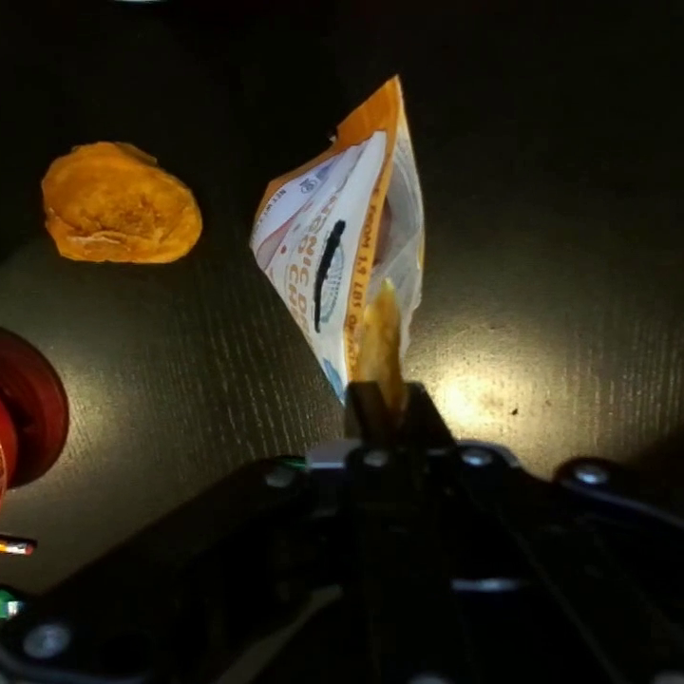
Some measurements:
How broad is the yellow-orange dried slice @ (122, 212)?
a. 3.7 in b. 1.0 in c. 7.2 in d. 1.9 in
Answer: a.
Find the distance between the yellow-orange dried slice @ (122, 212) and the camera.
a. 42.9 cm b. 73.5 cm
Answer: a.
